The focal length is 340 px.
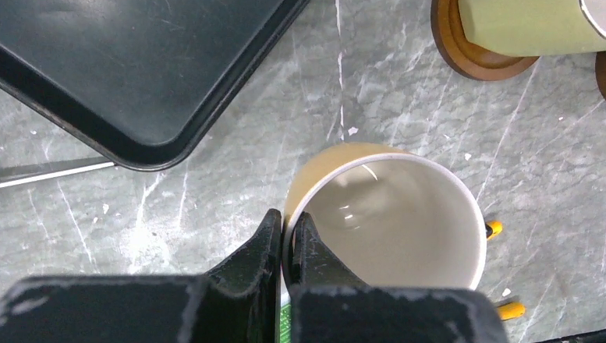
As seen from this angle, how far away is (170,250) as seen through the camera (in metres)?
0.28

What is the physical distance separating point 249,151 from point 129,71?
0.10 meters

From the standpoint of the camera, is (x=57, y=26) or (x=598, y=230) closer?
(x=57, y=26)

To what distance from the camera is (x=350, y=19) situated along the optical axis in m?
0.26

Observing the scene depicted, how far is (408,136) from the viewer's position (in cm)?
28.9

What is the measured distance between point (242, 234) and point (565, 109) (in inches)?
12.47

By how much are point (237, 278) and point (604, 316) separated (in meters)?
0.49

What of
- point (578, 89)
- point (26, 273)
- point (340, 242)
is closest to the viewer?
point (340, 242)

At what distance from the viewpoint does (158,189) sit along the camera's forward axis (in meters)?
0.27

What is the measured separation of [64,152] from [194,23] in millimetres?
135

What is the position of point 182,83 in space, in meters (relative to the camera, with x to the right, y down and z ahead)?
(-0.089, -0.065, 0.250)

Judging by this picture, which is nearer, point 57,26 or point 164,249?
point 57,26

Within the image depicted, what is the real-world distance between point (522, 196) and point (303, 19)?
0.26 meters

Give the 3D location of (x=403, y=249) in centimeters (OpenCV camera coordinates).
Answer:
(5.1, 4.0, 16.9)

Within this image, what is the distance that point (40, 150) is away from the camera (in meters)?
0.25

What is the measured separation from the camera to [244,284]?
71 mm

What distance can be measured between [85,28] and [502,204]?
1.237 ft

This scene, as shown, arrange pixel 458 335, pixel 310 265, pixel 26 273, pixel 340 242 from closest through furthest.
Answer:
pixel 458 335
pixel 310 265
pixel 340 242
pixel 26 273

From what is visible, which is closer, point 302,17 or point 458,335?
point 458,335

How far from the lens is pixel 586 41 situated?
0.18 m

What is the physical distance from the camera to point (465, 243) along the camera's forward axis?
0.14 metres

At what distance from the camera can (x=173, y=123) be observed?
255 mm

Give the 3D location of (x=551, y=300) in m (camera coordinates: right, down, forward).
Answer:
(0.273, 0.142, 0.359)
